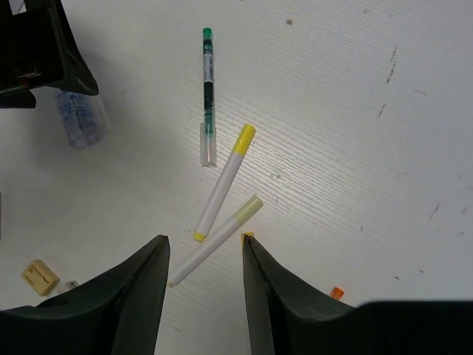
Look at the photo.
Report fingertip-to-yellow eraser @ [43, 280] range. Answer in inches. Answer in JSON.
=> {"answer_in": 10.3}
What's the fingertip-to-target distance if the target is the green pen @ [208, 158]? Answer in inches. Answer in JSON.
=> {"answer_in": 7.4}
